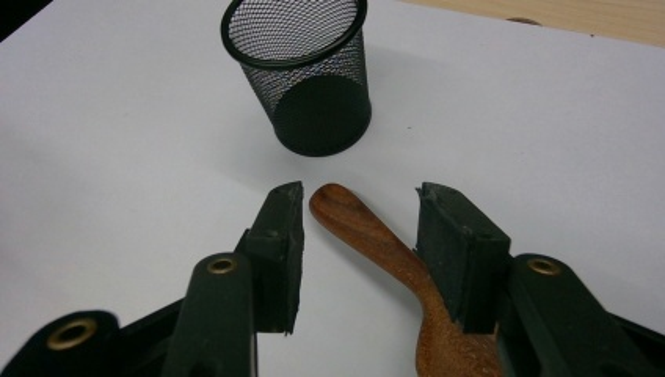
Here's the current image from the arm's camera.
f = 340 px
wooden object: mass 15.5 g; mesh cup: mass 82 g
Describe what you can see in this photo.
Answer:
Two dark gripper fingers reach in from the bottom of the photo over a white surface. A brown wooden object with a rounded handle lies between and under them, and a black mesh cup stands behind it. A strip of light wood shows in the top right.
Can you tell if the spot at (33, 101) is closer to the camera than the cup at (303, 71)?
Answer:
nope
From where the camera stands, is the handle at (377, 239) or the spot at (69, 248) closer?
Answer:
the handle at (377, 239)
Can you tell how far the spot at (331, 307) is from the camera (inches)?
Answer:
roughly 8.5 inches
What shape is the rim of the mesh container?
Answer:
Round, like a circle
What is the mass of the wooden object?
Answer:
The wooden object has a mass of 15.5 g.
